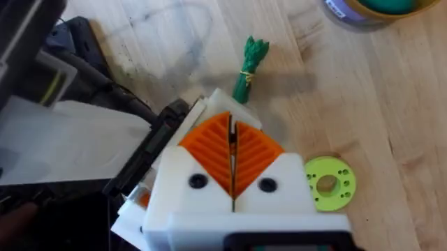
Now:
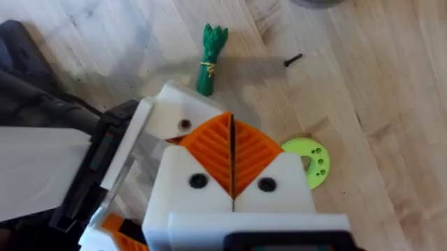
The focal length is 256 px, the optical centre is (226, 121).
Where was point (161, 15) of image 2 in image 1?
[209, 25]
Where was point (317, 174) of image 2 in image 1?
[341, 196]
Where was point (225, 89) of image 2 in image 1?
[259, 99]
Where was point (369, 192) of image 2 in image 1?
[395, 223]
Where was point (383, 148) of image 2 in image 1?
[413, 180]
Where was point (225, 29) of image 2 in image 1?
[267, 43]
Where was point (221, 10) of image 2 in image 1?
[266, 25]
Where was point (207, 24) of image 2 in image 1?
[250, 37]
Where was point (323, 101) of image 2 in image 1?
[355, 123]
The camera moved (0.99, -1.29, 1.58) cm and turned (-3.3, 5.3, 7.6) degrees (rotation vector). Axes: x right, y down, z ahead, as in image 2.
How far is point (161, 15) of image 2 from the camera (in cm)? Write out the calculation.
Same point in image 1: (209, 25)
Lens distortion: small
Corrected for the turn = (209, 25) rotated by (3.3, -5.3, -7.6) degrees = (170, 11)
Disparity in x = 170 − 161 = 9 px, too small to triangulate
Depth ≈ 36.0 cm
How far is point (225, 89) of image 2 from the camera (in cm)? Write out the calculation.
Same point in image 1: (259, 99)
Lens distortion: small
Corrected for the turn = (259, 99) rotated by (3.3, -5.3, -7.6) degrees = (231, 82)
Disparity in y = 82 − 89 = -7 px, too small to triangulate
Depth ≈ 38.9 cm
